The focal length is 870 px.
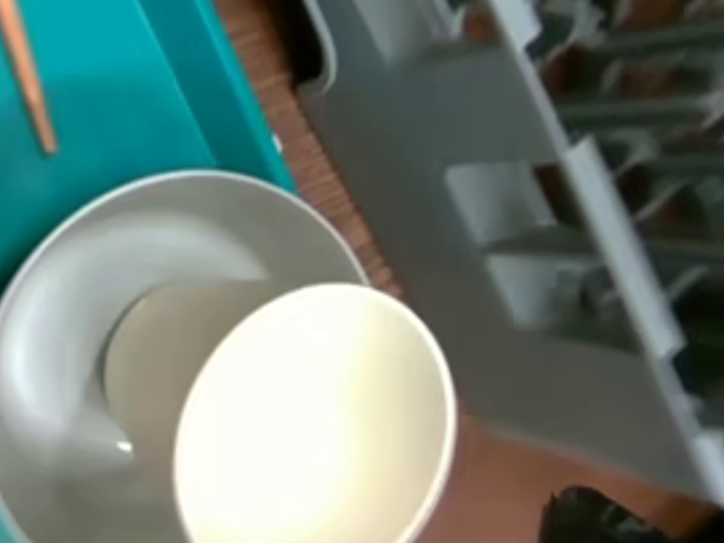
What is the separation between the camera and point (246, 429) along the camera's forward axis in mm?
197

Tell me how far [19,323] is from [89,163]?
0.052 metres

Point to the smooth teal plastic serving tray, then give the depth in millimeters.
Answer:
(134, 81), 257 millimeters

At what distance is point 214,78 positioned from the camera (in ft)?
0.855

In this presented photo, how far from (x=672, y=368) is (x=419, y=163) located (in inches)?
3.54

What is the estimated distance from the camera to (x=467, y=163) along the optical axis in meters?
0.253

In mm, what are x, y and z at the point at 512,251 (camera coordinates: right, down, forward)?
(43, -6, 265)

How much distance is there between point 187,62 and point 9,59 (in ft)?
0.178

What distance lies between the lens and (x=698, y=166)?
367 millimetres

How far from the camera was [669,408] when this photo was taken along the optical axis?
0.848ft

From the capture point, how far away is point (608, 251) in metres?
0.233

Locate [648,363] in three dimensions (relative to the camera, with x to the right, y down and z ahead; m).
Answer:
(0.076, 0.024, 0.251)

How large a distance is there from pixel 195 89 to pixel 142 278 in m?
0.061

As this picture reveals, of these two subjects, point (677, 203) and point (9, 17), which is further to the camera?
point (677, 203)

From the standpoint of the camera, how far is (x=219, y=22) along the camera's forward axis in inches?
10.74

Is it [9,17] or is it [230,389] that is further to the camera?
[9,17]

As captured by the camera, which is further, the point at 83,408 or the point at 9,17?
the point at 83,408

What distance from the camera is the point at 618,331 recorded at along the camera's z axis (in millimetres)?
262
